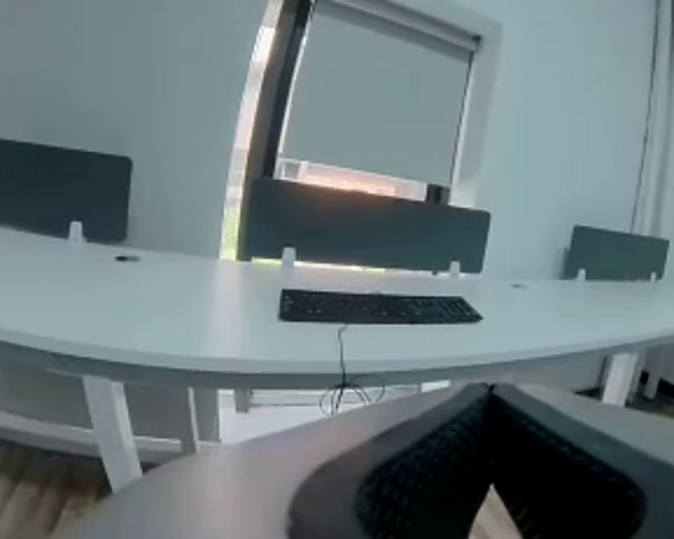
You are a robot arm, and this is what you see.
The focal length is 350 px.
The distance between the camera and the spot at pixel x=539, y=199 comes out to 126 centimeters.
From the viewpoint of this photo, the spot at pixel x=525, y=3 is 104 centimeters away.
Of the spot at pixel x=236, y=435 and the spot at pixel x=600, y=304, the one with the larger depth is the spot at pixel x=236, y=435.
